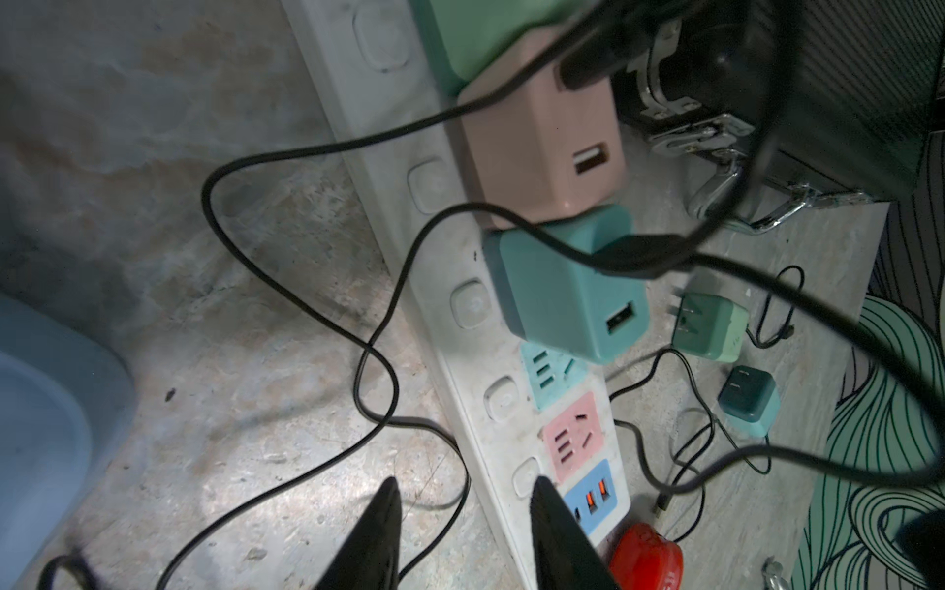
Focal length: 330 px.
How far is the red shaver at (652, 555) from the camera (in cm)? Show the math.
Actual size ≈ 5.0 cm
Opposite edges: (609, 555), (682, 555)
Size in the image = 682 - 609 = 73 px
Distance from the camera = focal length · actual size / size in the image = 330 · 5.0 / 73 = 22.6 cm
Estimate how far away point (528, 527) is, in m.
0.159
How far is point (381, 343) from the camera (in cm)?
14.3
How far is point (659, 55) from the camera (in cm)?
14.3
